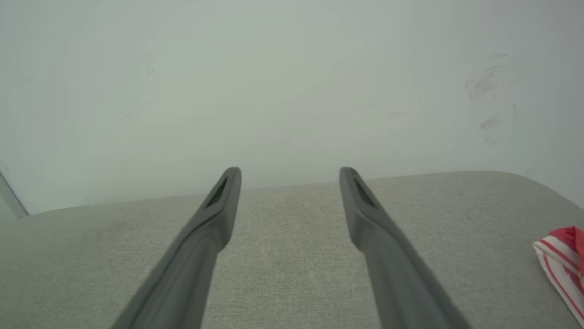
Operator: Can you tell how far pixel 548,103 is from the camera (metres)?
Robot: 0.524 m
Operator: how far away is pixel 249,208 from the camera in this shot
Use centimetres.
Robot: 41.6 cm
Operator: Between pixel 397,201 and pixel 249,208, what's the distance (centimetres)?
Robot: 23.2 cm
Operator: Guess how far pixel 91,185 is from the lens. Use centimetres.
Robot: 73.6 cm
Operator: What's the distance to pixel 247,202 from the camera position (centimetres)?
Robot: 43.6 cm
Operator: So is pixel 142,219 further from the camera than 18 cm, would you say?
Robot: yes
